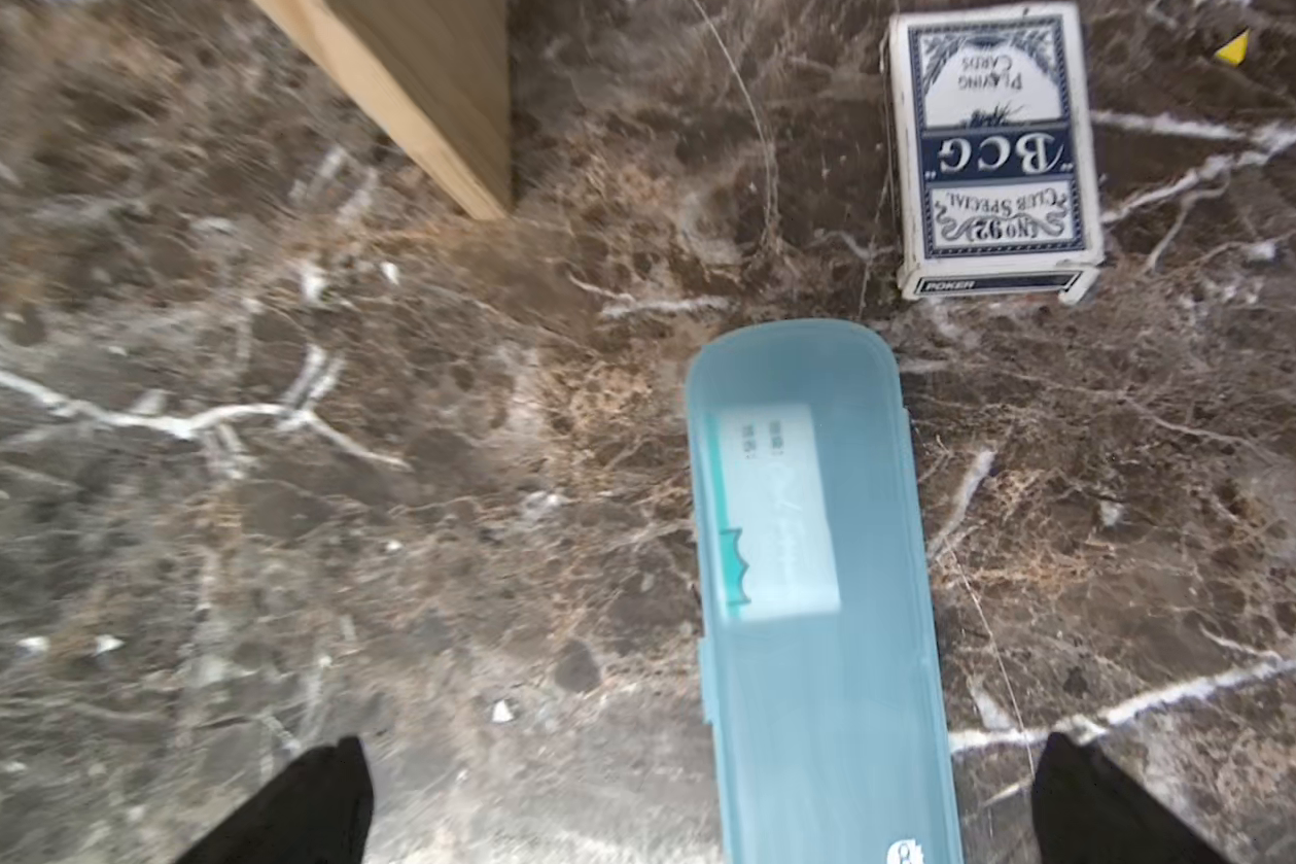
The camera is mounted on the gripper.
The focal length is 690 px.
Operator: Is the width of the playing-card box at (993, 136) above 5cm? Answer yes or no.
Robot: yes
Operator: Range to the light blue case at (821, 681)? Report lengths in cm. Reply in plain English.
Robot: The light blue case at (821, 681) is at a depth of 22.6cm.
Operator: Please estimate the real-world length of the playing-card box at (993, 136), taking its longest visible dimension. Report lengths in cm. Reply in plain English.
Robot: The true length of the playing-card box at (993, 136), not its pixel size, is 9.5cm.
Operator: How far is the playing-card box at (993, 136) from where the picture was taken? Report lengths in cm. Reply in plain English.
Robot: Measured from the camera, the playing-card box at (993, 136) is 24.3cm away.
